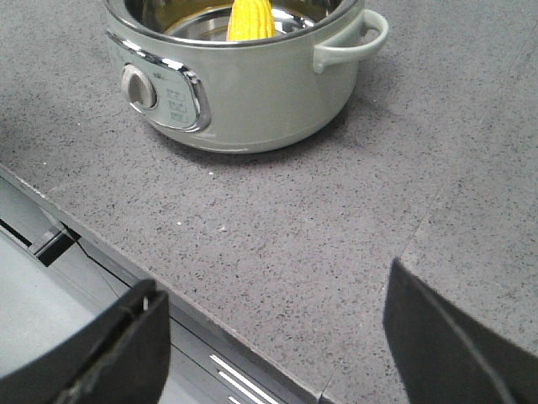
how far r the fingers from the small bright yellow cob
357mm
